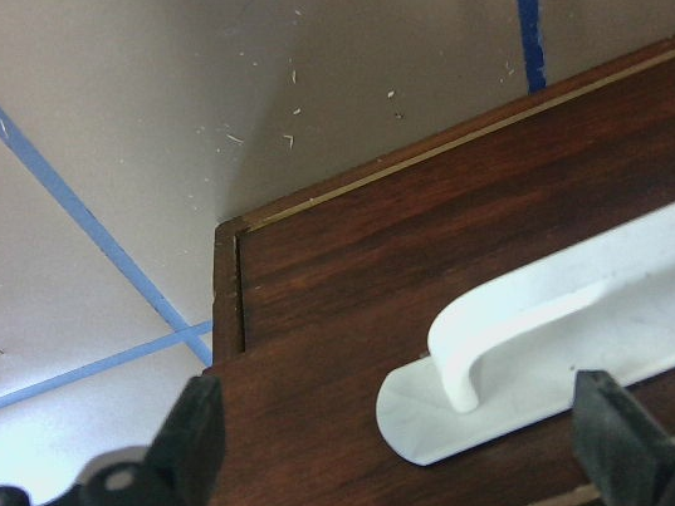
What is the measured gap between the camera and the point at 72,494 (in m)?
0.10

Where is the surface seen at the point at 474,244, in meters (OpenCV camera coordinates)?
(0.057, -0.004, 0.242)

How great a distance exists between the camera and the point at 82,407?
1.338 feet

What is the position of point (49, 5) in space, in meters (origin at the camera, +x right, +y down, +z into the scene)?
(-0.114, -0.098, 0.233)

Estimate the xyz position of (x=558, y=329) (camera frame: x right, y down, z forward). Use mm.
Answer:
(82, 28, 216)

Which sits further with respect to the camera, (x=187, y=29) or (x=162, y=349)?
(x=162, y=349)

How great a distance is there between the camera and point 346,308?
0.805 feet

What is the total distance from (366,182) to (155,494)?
217mm

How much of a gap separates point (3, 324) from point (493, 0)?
0.32m

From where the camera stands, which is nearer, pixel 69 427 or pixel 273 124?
pixel 273 124

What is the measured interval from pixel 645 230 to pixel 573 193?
4.7cm

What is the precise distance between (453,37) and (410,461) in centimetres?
18.4

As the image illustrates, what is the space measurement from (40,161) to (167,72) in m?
0.08

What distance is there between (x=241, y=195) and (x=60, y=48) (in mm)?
106

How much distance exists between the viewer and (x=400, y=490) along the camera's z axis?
0.619 ft

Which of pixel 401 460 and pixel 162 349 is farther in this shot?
pixel 162 349

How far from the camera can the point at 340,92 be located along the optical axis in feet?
0.91

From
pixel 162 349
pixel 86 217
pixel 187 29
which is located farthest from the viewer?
pixel 162 349

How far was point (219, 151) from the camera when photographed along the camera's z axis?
289 mm

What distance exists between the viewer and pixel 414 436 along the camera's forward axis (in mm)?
202

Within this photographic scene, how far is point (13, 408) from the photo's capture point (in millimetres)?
397

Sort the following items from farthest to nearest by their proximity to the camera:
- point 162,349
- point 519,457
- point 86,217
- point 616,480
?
point 162,349 → point 86,217 → point 519,457 → point 616,480

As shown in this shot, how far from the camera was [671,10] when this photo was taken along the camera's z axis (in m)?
0.27
